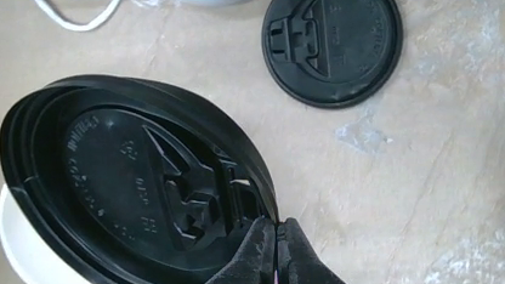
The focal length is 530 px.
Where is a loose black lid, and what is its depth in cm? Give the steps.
Pixel: (332, 33)
Edge pixels: (261, 36), (402, 36)
Size in pixels = 402 − 261 = 141 px
Actual size ≈ 8.7 cm
Distance = focal length × actual size ÷ size in pixels = 530 × 8.7 ÷ 141 = 32.7 cm
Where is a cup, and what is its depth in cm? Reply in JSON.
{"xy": [43, 266], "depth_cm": 29.2}
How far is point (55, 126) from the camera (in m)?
0.162
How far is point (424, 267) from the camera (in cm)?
35.1
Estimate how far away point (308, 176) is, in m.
0.358
